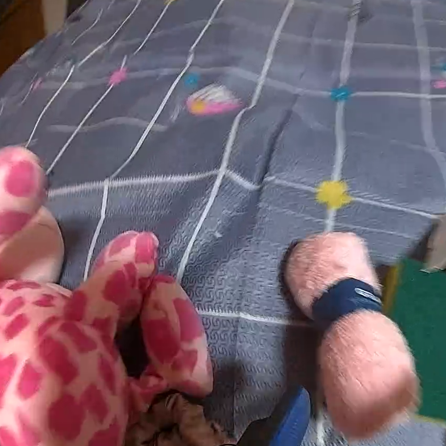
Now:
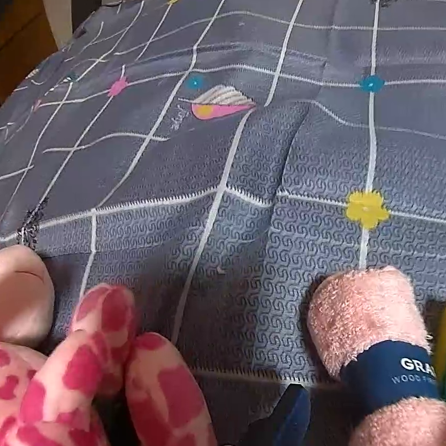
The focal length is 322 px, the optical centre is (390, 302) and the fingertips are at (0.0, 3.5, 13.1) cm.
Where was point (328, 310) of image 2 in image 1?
[304, 259]
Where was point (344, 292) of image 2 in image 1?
[317, 246]
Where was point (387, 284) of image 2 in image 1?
[349, 242]
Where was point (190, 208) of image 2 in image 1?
[195, 184]
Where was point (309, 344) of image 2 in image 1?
[286, 292]
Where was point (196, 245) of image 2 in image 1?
[200, 213]
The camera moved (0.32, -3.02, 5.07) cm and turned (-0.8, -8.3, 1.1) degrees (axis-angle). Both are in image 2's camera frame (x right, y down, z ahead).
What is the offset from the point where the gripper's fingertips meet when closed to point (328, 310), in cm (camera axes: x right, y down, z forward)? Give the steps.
Match in image 1: (304, 259)
Lens distortion: small
Corrected for the turn = (304, 259) rotated by (0.8, 8.3, -1.1) degrees = (352, 257)
Parallax in y = 257 − 310 = -53 px
Pixels from centre = 257 − 302 = -45 px
Depth = (focal length × move down − pixels from centre × move ahead) / parallax = (322 × (-3.02) − (-45) × 5.07) / (-53) = (-972.44 − (-228.15)) / (-53) = -744.29 / (-53) = 14.0 cm
Right of the camera = (x − centre x) × depth / focal length = (328 − 390) × 14.0 / 322 = -2.7 cm
Down from the camera = (y − centre y) × depth / focal length = (310 − 302) × 14.0 / 322 = 0.3 cm
Offset = (right, down, depth) − fingertips = (-2.7, 0.3, 14.0) − (0.0, 3.5, 13.1) = (-2.7, -3.2, 0.9) cm
Between the fingers? no
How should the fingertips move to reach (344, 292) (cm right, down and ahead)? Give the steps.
Match in image 1: (317, 246)
Lens distortion: small
Corrected for the turn = (317, 246) rotated by (0.8, 8.3, -1.1) degrees = (364, 244)
Parallax in y = 244 − 292 = -48 px
Pixels from centre = 244 − 302 = -58 px
Depth = (focal length × move down − pixels from centre × move ahead) / parallax = (322 × (-3.02) − (-58) × 5.07) / (-48) = (-972.44 − (-294.06)) / (-48) = -678.38 / (-48) = 14.1 cm
Right of the camera = (x − centre x) × depth / focal length = (344 − 390) × 14.1 / 322 = -2.0 cm
Down from the camera = (y − centre y) × depth / focal length = (292 − 302) × 14.1 / 322 = -0.4 cm
Offset = (right, down, depth) − fingertips = (-2.0, -0.4, 14.1) − (0.0, 3.5, 13.1) = (-2.0, -3.9, 1.0) cm
Between the fingers? no
